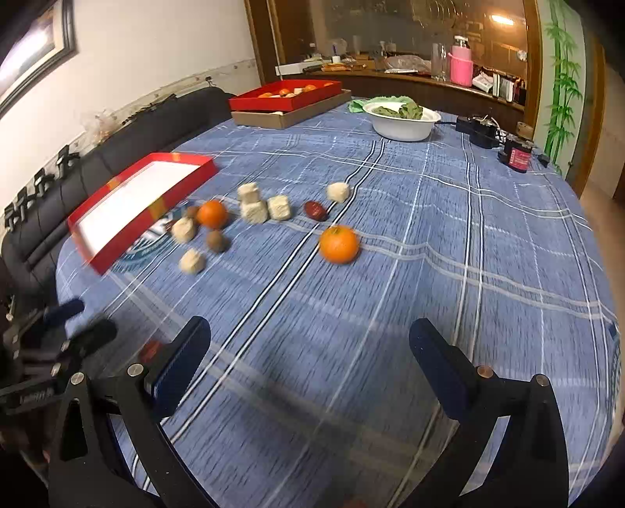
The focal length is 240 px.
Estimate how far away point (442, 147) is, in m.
0.35
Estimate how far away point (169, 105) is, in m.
1.02
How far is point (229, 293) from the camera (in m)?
0.20
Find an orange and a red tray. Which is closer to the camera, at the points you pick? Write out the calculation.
Orange: at (339, 245), depth ~ 18.9 cm
Red tray: at (248, 101), depth ~ 52.2 cm
Comparison: 18.9 < 52.2
Answer: orange
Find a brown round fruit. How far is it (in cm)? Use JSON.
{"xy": [313, 208], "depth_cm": 24.1}
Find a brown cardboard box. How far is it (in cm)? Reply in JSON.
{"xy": [270, 120], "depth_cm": 49.3}
